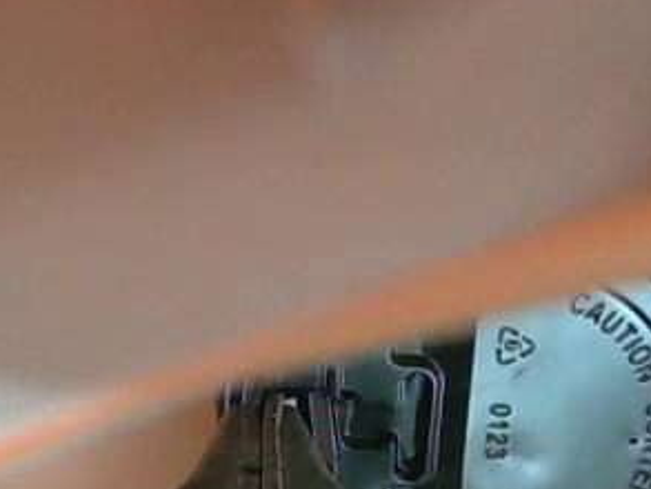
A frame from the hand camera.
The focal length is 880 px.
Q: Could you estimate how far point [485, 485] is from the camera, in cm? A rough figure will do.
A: 16
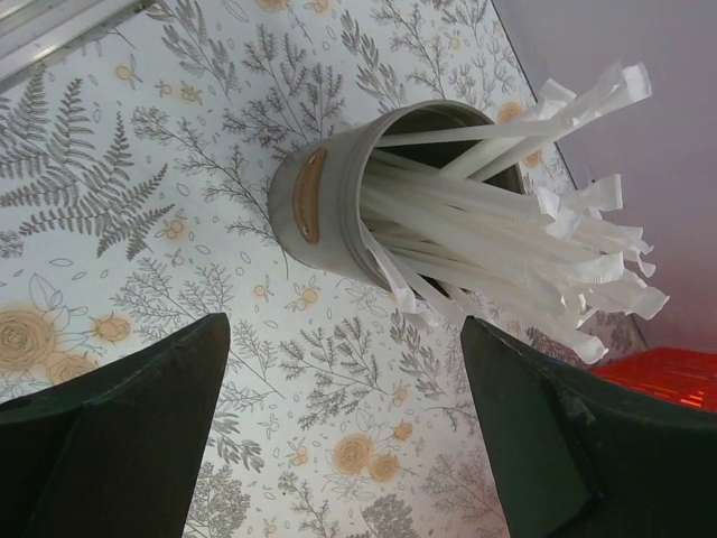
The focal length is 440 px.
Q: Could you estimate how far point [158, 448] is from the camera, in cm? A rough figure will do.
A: 10
